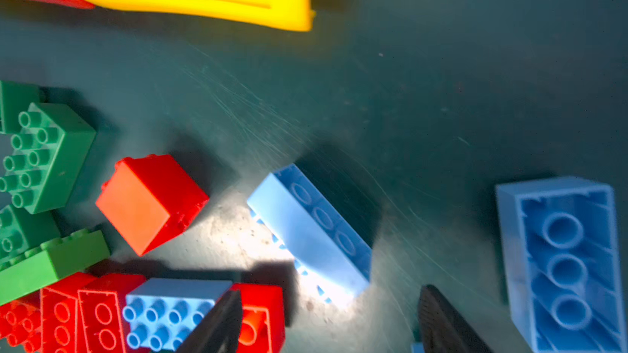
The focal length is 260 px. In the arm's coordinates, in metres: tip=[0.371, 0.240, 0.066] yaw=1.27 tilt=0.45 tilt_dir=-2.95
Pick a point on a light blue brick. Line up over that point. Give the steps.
Light blue brick: at (310, 231)
Going straight down, the gripper lands at: (326, 278)
Gap right in the image ≈ -0.007 m
Gap up in the image ≈ 0.020 m
Image right, in the arm's axes = (cos(yaw), sin(yaw)) = (cos(1.27), sin(1.27)) = (0.296, 0.955)
Image up, in the arm's axes = (-sin(yaw), cos(yaw)) = (-0.955, 0.296)
Move = gap right × image right + gap up × image up = -0.007 × (0.296, 0.955) + 0.020 × (-0.955, 0.296) = (-0.021, -0.001) m
Target = tip + move = (0.371, 0.240) + (-0.021, -0.001) = (0.350, 0.239) m
Length of the move = √((-0.021)² + (-0.001)²) = 0.021 m
Lined up to begin with (within 0.02 m)? 0.021 ≥ 0.02, so no
